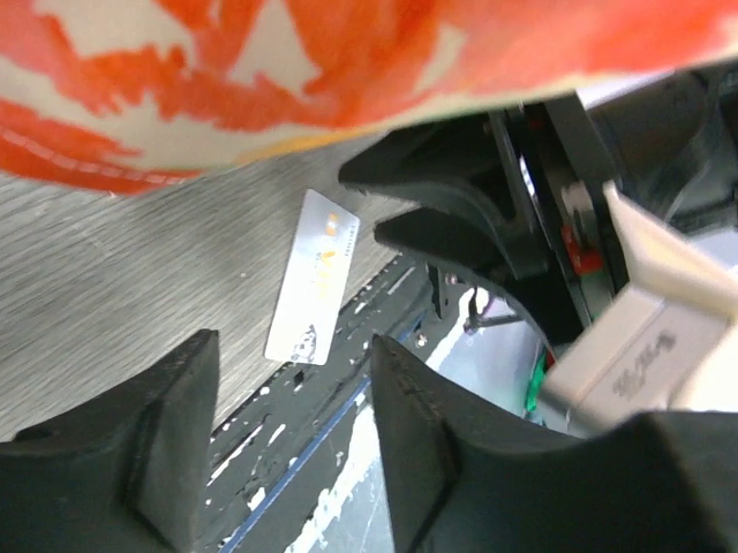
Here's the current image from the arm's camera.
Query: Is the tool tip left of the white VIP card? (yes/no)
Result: yes
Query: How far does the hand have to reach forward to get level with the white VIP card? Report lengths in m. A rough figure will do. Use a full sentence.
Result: Only counting the approach direction, the white VIP card is forward of the fingertip plane by 0.09 m.
